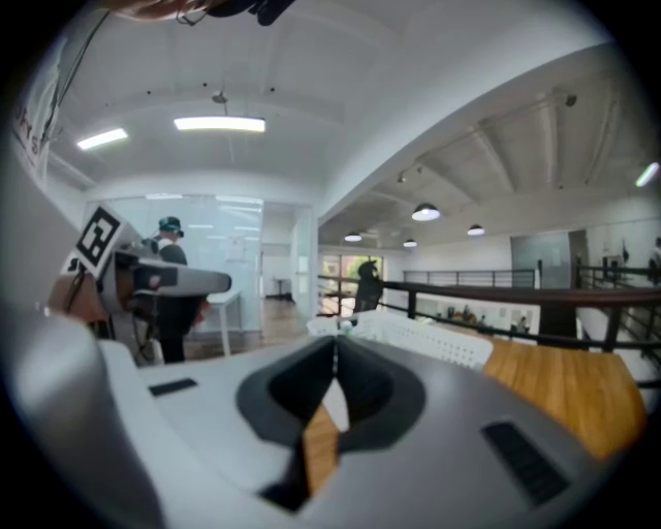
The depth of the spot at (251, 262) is 2.58 m.
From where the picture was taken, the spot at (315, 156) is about 3.15 m away.
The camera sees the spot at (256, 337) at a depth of 2.30 m.
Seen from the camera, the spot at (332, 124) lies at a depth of 2.14 m.
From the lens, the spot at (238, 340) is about 2.10 m away.
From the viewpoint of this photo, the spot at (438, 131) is 0.86 m away.
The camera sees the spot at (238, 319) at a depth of 2.39 m.
